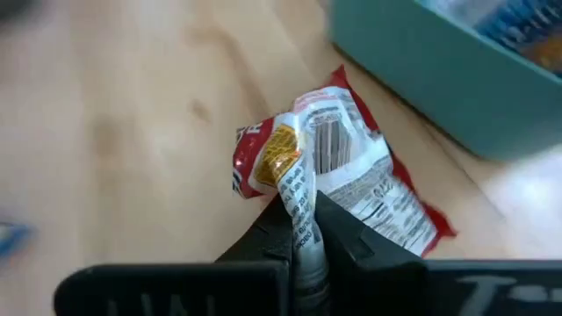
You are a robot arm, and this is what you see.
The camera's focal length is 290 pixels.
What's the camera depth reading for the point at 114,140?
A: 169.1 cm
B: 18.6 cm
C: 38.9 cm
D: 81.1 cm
B: 18.6 cm
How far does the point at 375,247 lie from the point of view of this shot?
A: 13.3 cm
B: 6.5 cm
B: 6.5 cm
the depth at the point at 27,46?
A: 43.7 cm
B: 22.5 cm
B: 22.5 cm
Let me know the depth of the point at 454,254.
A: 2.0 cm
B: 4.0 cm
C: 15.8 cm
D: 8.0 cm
C: 15.8 cm
